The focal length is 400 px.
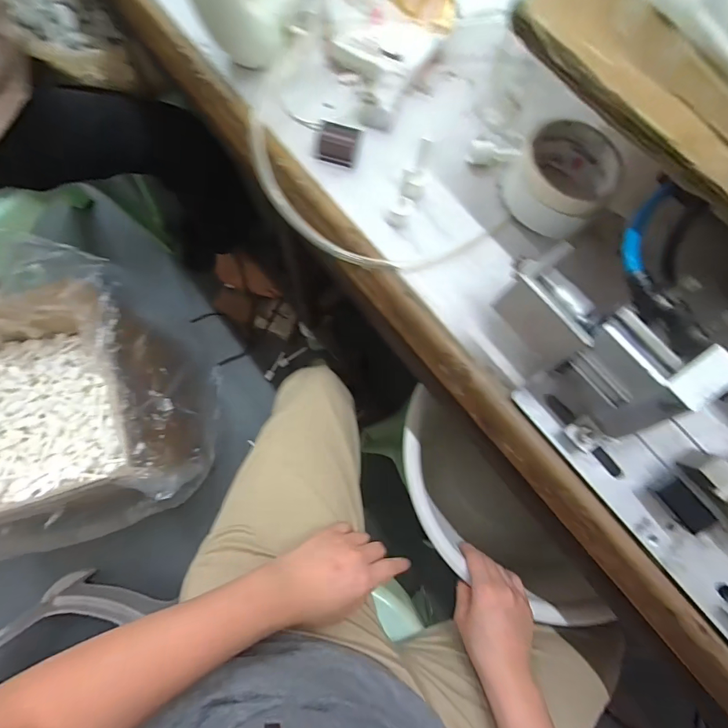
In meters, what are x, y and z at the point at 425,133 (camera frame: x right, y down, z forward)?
(0.060, -0.225, 0.392)

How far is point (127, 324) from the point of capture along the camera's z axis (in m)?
0.586

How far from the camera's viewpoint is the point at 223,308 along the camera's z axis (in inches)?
42.03

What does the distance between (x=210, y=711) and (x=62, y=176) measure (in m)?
0.773

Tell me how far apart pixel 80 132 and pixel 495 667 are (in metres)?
0.893

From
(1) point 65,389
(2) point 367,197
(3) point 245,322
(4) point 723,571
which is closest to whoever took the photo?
(4) point 723,571

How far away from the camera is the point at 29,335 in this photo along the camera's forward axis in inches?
27.97

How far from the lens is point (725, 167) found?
0.720 feet

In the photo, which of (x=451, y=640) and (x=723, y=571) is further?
(x=451, y=640)

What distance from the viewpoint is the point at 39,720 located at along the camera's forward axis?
0.224m

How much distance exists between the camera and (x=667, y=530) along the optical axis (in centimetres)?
29.1

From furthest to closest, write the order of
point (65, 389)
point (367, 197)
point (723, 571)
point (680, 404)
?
point (65, 389)
point (367, 197)
point (723, 571)
point (680, 404)

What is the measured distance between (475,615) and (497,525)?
187 mm

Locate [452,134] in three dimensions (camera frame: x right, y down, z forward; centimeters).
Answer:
(8.7, -22.4, 39.3)

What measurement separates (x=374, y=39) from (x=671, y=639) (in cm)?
57.1

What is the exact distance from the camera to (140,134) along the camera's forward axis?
655 millimetres

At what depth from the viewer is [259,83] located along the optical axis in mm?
391

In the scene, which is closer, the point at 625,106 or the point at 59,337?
the point at 625,106

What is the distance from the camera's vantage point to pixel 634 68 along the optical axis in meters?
0.238

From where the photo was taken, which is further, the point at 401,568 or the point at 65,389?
the point at 65,389

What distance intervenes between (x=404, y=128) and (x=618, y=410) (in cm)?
31.5

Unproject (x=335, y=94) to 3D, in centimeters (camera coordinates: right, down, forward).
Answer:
(-2.9, -27.1, 40.3)

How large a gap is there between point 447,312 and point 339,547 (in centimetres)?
23.5
